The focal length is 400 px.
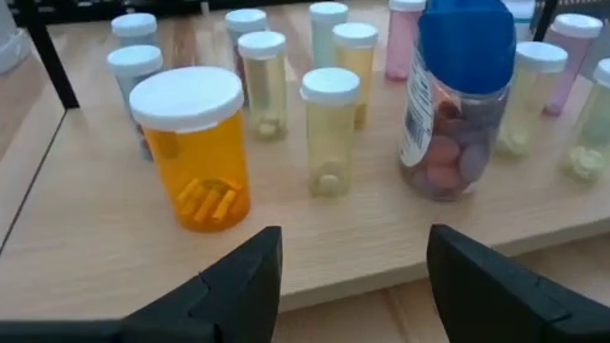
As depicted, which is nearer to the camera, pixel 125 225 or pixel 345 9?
pixel 125 225

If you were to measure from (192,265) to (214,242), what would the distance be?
1.6 centimetres

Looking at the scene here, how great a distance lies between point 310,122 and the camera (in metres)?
0.19

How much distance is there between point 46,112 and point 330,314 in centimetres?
34.2

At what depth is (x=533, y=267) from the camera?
22.5cm

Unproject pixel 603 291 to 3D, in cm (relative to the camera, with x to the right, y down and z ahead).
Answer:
(16.4, 6.6, 21.1)

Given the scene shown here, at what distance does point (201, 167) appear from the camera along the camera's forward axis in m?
0.17

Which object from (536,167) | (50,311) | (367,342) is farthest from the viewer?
(536,167)

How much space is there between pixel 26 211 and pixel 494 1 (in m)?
0.25

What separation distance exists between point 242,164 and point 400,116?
0.14 meters

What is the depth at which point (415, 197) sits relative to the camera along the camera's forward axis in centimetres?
21.2

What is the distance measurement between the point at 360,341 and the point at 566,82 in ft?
0.73

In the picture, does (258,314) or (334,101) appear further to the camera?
(334,101)

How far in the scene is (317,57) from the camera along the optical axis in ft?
0.96

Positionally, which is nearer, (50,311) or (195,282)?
(195,282)

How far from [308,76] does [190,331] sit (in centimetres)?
15.4

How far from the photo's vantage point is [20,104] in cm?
40.5

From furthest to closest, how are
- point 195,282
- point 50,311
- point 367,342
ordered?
point 367,342 → point 50,311 → point 195,282

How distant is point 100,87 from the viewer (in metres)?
0.43

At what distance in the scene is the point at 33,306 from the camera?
165 millimetres

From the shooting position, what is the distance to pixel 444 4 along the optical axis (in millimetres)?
176

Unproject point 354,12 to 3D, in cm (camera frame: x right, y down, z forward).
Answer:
(7.7, -24.6, 61.7)

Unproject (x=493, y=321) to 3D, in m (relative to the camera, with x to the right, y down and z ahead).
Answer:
(0.034, 0.027, 0.071)
